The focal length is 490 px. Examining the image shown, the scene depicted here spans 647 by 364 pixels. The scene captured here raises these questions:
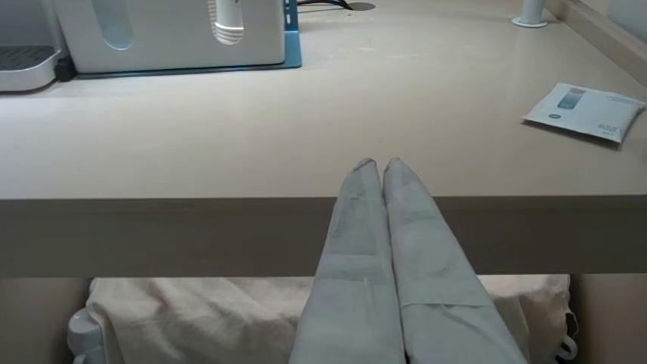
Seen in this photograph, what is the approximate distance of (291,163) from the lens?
45.9 cm

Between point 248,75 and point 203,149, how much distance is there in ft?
0.633

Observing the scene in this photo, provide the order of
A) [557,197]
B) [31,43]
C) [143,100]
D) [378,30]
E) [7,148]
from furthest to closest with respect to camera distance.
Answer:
[378,30], [31,43], [143,100], [7,148], [557,197]

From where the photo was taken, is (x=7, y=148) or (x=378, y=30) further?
(x=378, y=30)

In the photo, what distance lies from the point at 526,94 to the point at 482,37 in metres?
0.212

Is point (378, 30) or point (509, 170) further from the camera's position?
point (378, 30)

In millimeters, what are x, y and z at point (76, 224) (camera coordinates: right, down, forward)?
(-218, 38, 439)

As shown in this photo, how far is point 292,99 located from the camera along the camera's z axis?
0.579m

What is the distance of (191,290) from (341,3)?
56.7 cm

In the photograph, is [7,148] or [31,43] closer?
[7,148]

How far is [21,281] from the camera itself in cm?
64.5

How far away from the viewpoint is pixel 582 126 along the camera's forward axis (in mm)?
490

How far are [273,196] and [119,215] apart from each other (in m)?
0.137

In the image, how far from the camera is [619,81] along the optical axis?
0.600m

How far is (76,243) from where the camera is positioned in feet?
1.487

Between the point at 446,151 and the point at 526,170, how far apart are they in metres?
0.076

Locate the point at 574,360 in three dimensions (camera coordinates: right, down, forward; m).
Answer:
(0.387, 0.275, 0.727)

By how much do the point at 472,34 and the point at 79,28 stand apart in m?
0.550

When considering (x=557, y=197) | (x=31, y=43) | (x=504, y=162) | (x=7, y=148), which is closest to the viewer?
(x=557, y=197)

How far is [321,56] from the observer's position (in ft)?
2.293

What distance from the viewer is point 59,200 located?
423 mm

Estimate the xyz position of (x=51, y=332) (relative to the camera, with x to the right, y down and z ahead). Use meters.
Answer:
(-0.390, 0.216, 0.702)

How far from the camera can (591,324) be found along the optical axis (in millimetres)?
691
